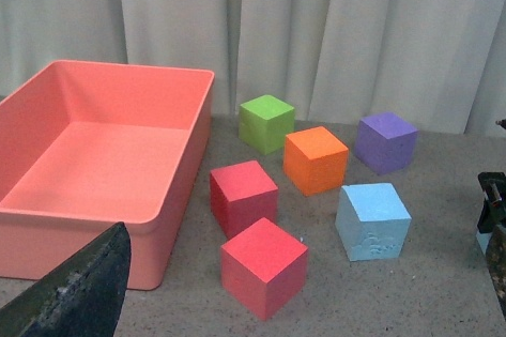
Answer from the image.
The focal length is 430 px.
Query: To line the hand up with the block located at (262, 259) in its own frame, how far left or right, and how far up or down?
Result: left: 1.3 centimeters, down: 20.4 centimeters
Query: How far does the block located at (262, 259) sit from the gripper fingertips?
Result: 29.4 centimeters
